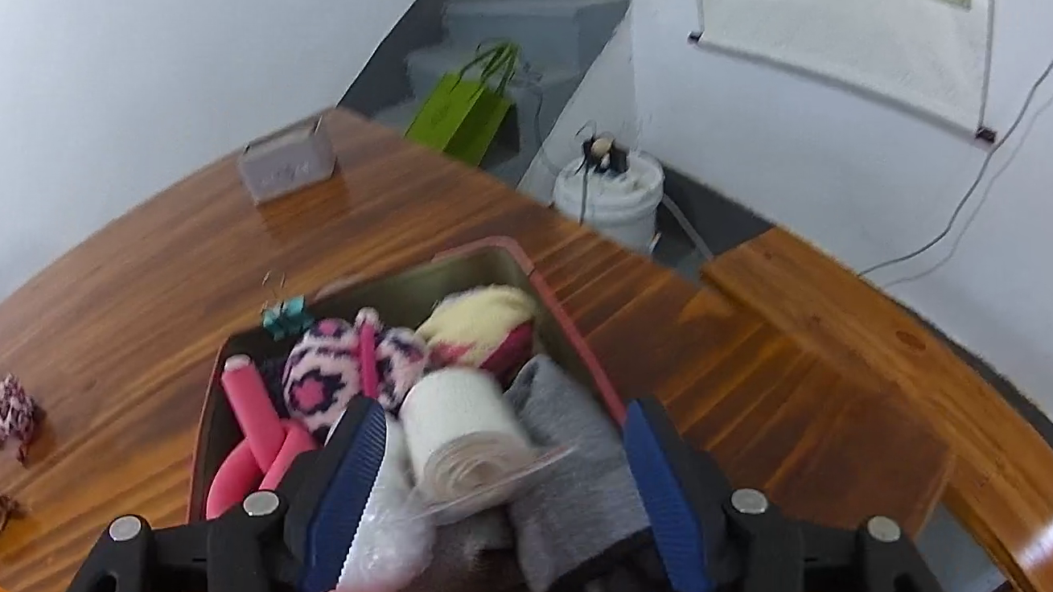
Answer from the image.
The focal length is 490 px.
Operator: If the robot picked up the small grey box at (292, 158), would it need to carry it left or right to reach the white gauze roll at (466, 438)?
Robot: right
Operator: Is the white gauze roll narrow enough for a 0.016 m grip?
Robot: nope
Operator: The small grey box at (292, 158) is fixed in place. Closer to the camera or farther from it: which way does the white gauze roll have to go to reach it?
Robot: farther
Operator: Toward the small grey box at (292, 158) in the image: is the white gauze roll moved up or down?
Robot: up
